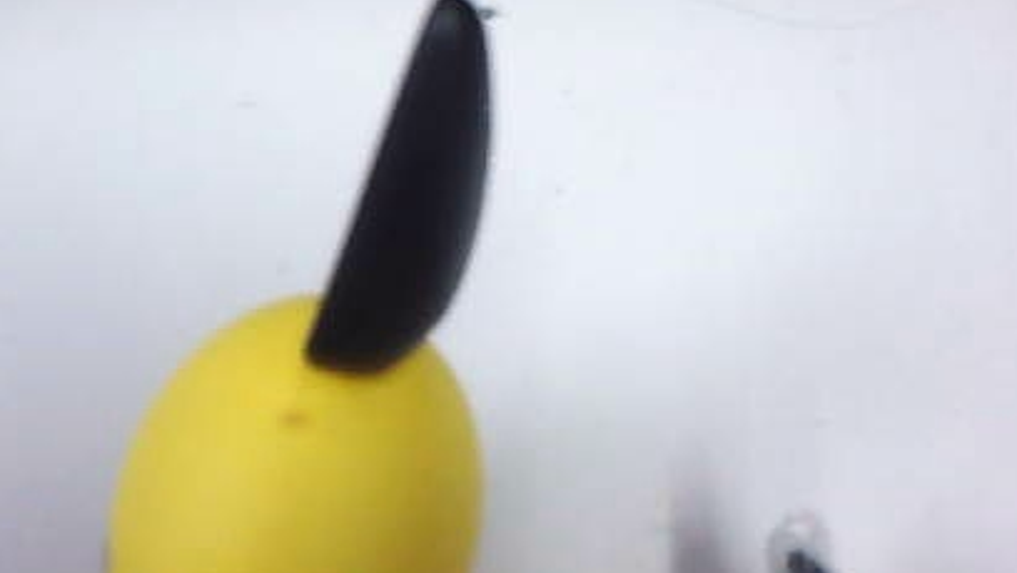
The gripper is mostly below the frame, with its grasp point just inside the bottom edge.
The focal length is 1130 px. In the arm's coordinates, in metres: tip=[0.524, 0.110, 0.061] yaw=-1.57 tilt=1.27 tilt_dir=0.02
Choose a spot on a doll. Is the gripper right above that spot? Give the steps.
Doll: at (295, 526)
Spot straight below the gripper: (364, 566)
Error right in the picture ≈ -0.002 m
Error up in the picture ≈ -0.004 m
Picture right, in the arm's axes = (cos(yaw), sin(yaw)) = (cos(-1.57), sin(-1.57)) = (0.001, -1.000)
Picture up, in the arm's axes = (-sin(yaw), cos(yaw)) = (1.000, 0.001)
Move = error right × picture right + error up × picture up = -0.002 × (0.001, -1.000) + (-0.004) × (1.000, 0.001) = (-0.004, 0.002) m
New position = tip + move = (0.524, 0.110) + (-0.004, 0.002) = (0.520, 0.112) m
Distance to move = √((-0.004)² + 0.002²) = 0.004 m
Lined up (within 0.02 m)? 0.004 < 0.02, so yes
